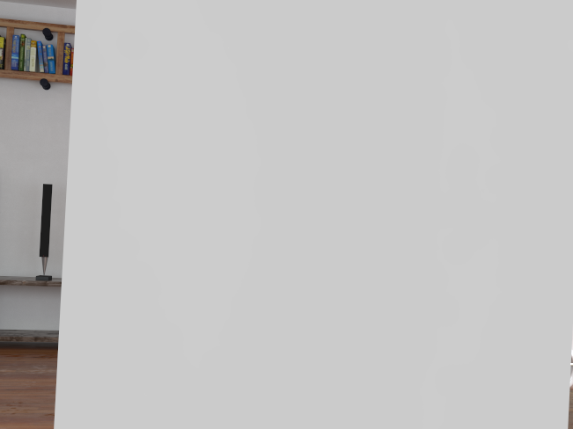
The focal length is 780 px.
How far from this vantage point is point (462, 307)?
121 cm

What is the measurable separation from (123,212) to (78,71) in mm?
206

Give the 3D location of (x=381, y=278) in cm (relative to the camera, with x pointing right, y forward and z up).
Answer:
(14, 118, -10)

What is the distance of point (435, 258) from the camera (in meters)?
1.20

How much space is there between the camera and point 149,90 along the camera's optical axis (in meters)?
1.12

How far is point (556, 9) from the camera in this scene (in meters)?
1.24

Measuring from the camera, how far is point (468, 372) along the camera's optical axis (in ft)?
3.97

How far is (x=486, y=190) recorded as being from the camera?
122 centimetres

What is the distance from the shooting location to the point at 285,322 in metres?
1.16

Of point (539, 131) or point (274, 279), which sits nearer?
point (274, 279)

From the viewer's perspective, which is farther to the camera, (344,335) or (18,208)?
(18,208)

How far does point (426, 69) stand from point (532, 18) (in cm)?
20

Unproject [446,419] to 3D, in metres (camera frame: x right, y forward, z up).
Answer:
(0.25, 1.20, -0.32)

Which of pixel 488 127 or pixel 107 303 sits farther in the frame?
pixel 488 127

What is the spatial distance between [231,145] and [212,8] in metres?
0.20

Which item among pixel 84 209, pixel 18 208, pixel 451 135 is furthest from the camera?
pixel 18 208

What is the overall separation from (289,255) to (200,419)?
10.7 inches

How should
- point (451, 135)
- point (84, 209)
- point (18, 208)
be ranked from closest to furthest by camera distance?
point (84, 209)
point (451, 135)
point (18, 208)

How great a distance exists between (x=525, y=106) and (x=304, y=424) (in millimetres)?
604

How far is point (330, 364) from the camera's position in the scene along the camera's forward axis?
1169 mm

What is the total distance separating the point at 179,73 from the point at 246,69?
0.10 m

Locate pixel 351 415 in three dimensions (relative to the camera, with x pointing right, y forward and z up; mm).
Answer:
(99, 1174, -304)

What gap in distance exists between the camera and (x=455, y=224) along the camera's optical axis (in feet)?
3.96
